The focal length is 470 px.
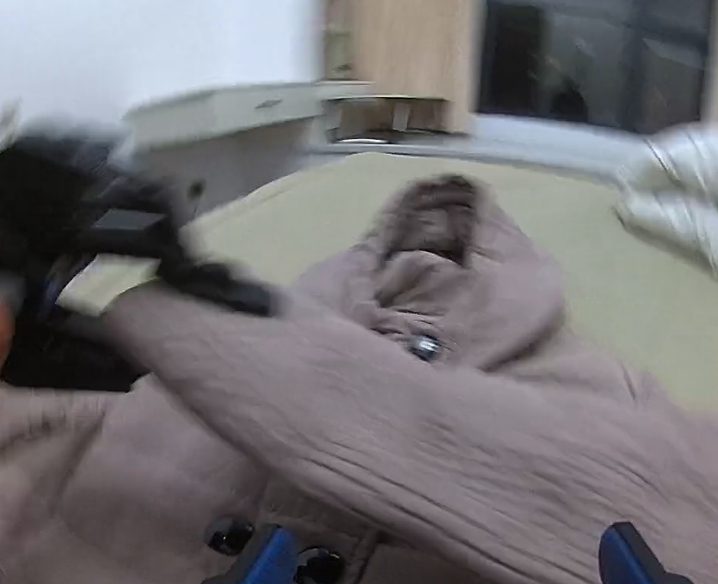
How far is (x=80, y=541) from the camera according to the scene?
19.8 centimetres

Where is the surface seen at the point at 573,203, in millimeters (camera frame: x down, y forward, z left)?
(-223, 987, -477)

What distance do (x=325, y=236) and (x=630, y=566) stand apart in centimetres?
69.0

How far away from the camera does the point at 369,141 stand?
2236 millimetres

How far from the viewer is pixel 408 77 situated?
8.884 feet

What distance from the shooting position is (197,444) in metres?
0.268

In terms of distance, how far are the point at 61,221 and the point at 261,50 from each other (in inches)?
92.79

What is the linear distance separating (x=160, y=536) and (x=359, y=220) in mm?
660

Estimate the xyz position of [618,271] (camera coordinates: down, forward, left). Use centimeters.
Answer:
(-4.5, 61.7, -37.7)

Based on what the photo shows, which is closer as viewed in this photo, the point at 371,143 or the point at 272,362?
the point at 272,362

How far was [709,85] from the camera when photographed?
219.8 cm

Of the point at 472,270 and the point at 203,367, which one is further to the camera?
the point at 472,270

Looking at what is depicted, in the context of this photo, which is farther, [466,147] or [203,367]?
[466,147]

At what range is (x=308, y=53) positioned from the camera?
7.278 feet

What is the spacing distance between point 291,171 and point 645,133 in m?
2.147

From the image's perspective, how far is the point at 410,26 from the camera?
8.490 ft

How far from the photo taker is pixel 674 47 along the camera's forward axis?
2209 mm
